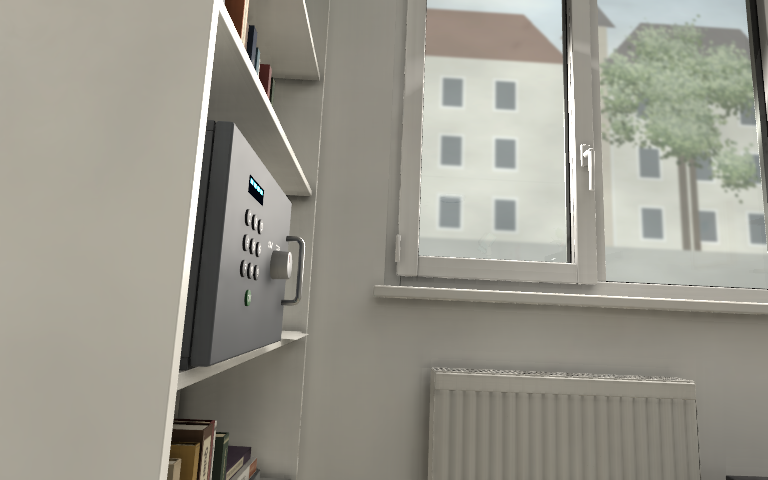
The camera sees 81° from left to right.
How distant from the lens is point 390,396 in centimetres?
121.5

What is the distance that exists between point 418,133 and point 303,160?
1.244ft

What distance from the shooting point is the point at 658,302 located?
122.0 cm

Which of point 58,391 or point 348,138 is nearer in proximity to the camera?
point 58,391

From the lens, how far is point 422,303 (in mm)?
1256

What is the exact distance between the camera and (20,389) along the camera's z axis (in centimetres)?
35.9

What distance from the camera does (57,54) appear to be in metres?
0.403

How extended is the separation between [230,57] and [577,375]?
1.097 m

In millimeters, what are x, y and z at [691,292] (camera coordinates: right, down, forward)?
(940, 160, 1376)

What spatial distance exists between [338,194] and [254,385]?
0.561 meters

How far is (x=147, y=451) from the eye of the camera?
35.6cm

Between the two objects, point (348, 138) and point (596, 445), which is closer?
point (596, 445)

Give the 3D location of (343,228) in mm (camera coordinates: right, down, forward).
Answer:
(-115, -33, 1280)

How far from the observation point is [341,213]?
50.66 inches

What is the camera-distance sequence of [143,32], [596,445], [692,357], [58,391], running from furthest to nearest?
1. [692,357]
2. [596,445]
3. [143,32]
4. [58,391]

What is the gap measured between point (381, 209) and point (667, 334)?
0.881m

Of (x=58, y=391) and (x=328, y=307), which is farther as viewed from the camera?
(x=328, y=307)

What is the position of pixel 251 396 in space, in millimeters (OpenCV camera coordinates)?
(-338, 399, 1149)

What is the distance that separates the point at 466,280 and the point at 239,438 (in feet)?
2.471

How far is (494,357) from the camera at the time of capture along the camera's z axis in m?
1.241

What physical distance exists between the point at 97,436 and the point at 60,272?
13.7cm

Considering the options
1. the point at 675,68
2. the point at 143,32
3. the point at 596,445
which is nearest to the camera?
the point at 143,32

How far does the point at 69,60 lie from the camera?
0.403 m
